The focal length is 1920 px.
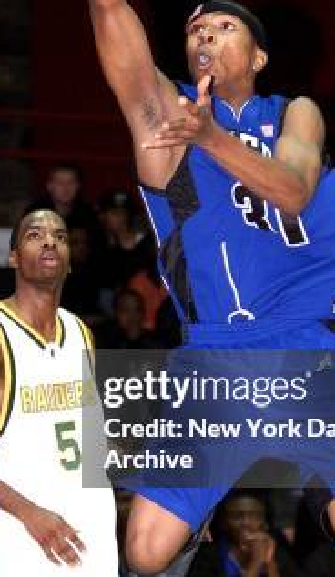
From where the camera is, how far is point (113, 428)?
361 inches

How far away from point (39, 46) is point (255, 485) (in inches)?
285

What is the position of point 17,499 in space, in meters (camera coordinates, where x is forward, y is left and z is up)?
(6.29, 0.49, -0.69)

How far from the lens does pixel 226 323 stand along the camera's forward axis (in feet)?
18.7

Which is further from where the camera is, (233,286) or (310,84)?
(310,84)

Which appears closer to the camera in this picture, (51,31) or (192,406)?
(192,406)

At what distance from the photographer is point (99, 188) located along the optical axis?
648 inches

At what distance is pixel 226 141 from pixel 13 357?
1.87 m

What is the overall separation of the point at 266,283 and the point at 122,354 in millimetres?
5630

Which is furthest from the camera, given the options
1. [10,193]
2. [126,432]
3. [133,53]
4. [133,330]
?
[10,193]

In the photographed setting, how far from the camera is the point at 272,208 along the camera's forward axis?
5.61 meters

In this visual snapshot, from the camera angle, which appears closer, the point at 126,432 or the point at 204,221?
the point at 204,221

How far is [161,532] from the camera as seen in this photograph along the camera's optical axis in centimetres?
558

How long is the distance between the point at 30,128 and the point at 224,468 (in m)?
11.4

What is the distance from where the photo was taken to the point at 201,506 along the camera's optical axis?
559 cm

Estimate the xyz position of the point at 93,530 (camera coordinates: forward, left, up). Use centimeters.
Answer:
(646, 25, -81)

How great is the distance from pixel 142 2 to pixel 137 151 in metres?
11.6

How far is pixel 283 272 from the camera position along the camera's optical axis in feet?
18.7

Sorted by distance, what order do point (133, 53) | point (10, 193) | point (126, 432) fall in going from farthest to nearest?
point (10, 193)
point (126, 432)
point (133, 53)

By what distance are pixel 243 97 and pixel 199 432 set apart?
3.29 ft

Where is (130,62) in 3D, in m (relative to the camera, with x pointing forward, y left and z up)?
(5.38, 0.11, 0.64)

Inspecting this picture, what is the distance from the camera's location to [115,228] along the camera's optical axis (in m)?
12.9

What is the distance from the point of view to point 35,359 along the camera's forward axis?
657cm
